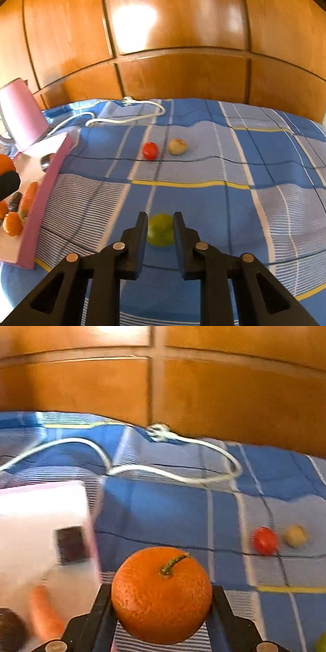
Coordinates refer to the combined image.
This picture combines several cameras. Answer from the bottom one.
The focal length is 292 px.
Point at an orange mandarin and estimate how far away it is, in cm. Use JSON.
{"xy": [161, 594], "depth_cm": 9.6}
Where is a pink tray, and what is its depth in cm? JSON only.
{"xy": [11, 518], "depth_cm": 30.4}
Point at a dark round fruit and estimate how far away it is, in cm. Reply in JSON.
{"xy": [0, 632], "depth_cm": 17.3}
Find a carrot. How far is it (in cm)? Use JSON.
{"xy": [45, 613], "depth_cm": 19.5}
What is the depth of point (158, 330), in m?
0.403
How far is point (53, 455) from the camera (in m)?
0.417
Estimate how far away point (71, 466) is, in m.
0.383
